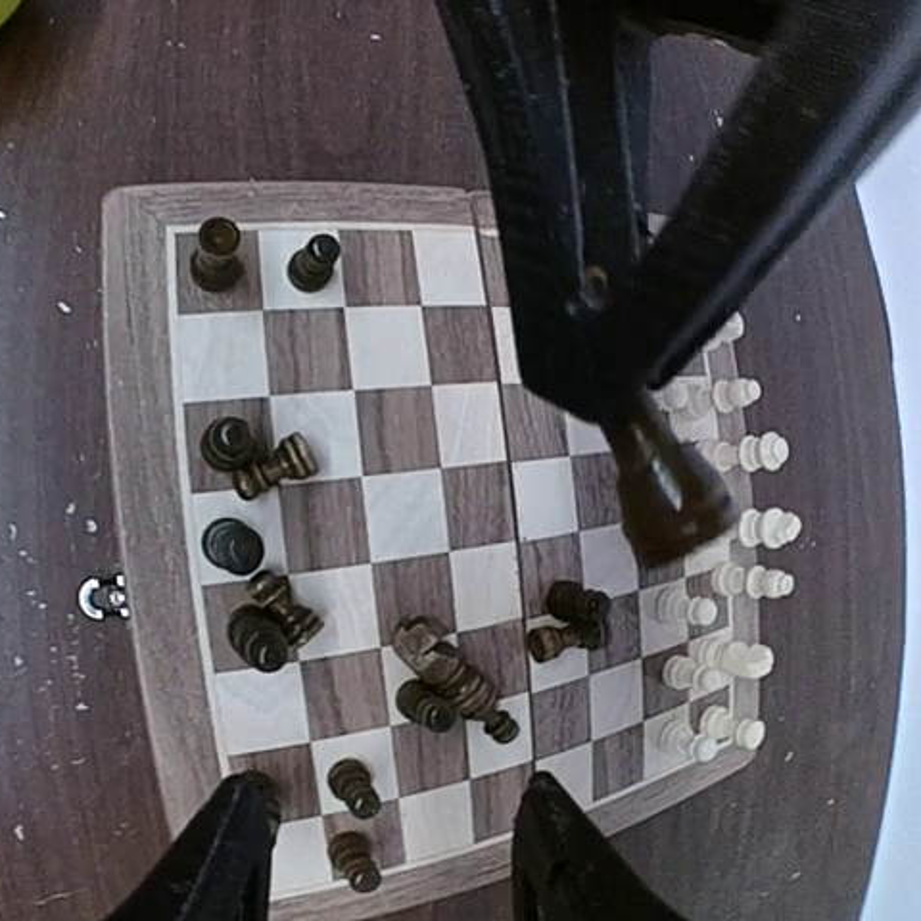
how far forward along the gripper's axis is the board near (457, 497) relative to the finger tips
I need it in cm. 15
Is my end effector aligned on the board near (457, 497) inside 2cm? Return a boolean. false
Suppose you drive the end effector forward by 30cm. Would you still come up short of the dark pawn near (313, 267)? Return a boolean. false
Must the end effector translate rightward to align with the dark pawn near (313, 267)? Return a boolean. false
